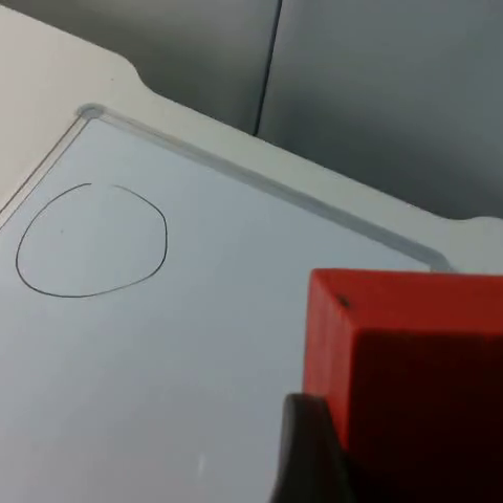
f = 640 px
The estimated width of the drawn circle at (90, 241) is 5 inches.
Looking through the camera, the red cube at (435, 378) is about 4 inches away.
